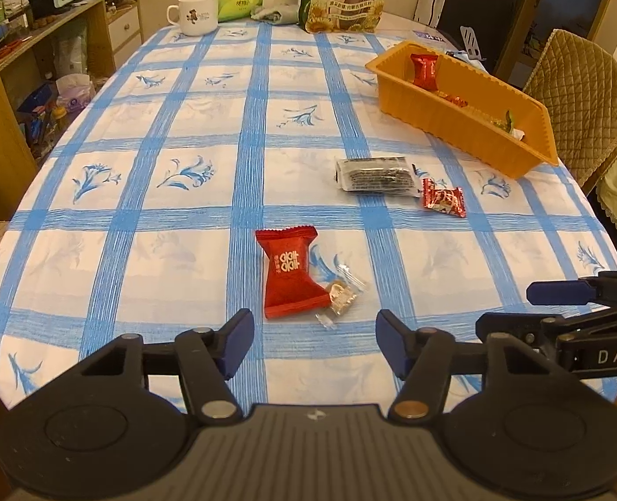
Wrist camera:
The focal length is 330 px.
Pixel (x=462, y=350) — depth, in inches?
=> 3.3 inches.
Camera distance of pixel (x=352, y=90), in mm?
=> 444 millimetres.
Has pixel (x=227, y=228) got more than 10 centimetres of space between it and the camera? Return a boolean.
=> True
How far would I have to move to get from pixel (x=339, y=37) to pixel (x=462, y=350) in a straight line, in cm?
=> 70.3 centimetres.
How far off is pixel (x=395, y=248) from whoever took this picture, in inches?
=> 11.3 inches.
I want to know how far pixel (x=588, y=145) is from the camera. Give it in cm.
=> 64.9 centimetres.
